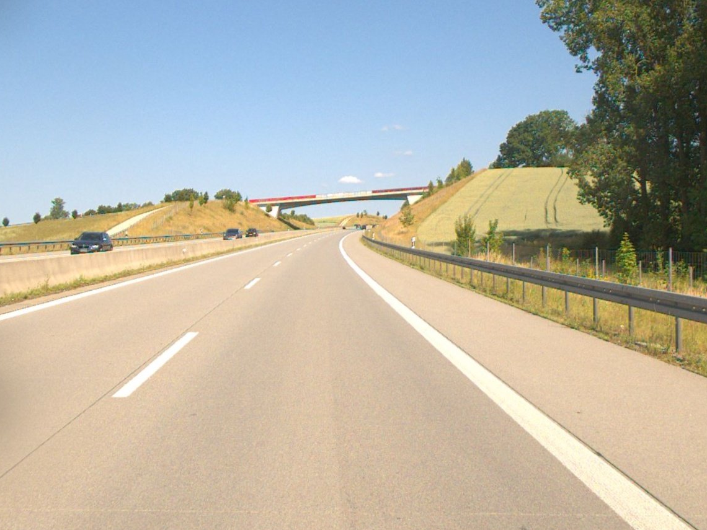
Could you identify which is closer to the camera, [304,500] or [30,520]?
[30,520]

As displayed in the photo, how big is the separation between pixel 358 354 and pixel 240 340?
2.30 meters

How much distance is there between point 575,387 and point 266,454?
4.36 metres

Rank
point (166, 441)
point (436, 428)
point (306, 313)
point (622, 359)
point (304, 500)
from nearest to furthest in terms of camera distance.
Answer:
point (304, 500), point (166, 441), point (436, 428), point (622, 359), point (306, 313)

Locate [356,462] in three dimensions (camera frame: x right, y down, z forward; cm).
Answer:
(2, 127, 682)

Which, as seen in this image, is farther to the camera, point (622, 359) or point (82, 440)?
point (622, 359)

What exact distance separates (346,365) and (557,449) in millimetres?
4770

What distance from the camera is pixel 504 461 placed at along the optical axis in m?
6.88

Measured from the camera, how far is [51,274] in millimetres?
24945

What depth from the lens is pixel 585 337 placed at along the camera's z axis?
1528 centimetres

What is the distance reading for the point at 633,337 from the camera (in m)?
14.7

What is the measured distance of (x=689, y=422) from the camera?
27.8ft

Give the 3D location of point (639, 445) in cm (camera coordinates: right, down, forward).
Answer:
(211, 127, 750)

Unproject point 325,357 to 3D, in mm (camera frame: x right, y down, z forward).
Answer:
(-344, 1087, 12438)

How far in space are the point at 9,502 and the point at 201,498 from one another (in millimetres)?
1077

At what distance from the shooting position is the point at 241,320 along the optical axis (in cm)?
1741

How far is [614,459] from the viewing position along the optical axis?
6995 millimetres

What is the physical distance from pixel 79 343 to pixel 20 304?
7428 mm

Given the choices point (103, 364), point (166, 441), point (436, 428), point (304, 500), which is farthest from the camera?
point (103, 364)

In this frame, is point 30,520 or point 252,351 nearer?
point 30,520

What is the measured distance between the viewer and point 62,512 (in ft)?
17.9

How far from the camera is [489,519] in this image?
5565 mm

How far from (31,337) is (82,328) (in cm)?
147
